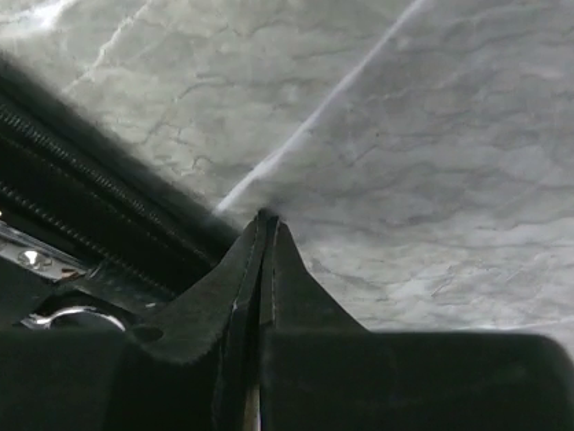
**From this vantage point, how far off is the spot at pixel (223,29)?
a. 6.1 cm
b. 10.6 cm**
b.

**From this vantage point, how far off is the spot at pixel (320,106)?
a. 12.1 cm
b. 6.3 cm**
a.

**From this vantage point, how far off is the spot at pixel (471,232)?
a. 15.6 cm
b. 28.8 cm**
a.

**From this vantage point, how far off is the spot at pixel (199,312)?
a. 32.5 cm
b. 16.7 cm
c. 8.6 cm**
c.

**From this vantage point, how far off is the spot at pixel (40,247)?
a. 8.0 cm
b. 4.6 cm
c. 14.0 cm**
c.

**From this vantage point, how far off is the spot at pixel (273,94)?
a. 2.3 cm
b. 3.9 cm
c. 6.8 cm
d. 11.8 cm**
d.

